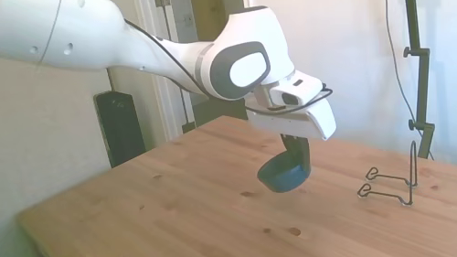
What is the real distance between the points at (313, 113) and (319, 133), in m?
0.043
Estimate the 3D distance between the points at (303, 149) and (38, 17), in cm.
49.5
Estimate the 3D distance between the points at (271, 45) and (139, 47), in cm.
21.5
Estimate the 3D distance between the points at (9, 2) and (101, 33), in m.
0.093
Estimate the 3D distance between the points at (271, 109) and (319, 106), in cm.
9.7
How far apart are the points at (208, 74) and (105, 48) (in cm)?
15.7
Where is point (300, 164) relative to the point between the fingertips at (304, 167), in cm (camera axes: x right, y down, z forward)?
-1.1, -1.1, -1.6
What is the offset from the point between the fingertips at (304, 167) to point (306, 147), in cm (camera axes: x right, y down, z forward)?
0.2, -4.7, -2.4
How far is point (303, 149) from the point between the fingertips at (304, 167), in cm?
5.4
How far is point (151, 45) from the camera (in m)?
0.589
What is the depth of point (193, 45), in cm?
64.3
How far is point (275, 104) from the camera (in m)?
0.639
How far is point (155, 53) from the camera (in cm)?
59.6
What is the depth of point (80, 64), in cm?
43.8
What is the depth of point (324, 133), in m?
0.623
